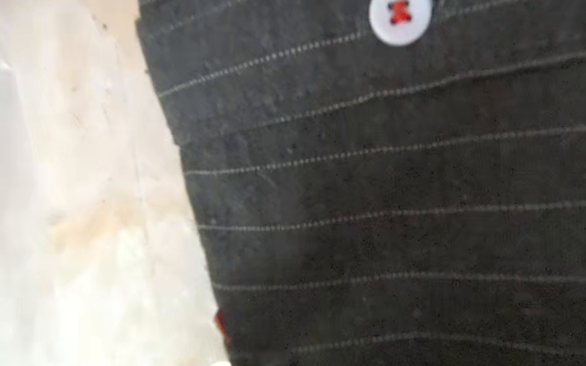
Distance between the spot at (388, 273) and the shirt at (563, 162) please
Roughly is fine. 4 cm
Distance between the spot at (401, 304) and the spot at (137, 308) please
Roughly is fine. 9 cm
Distance between the spot at (481, 136) and the spot at (166, 298) please
Roughly is fine. 10 cm
